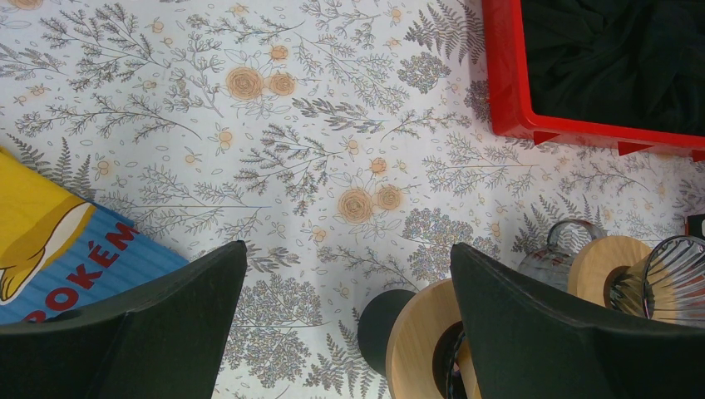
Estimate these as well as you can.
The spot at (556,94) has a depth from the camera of 46 cm.
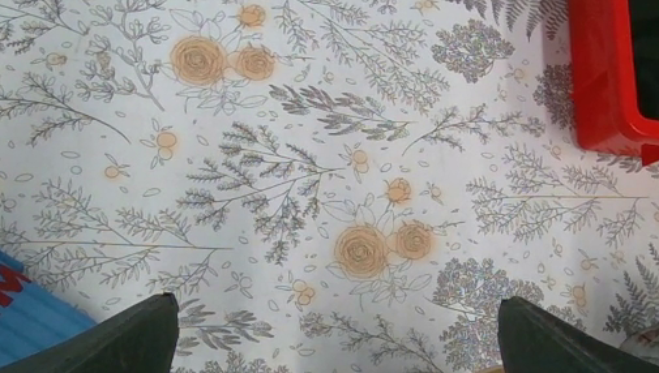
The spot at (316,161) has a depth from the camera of 42 cm.
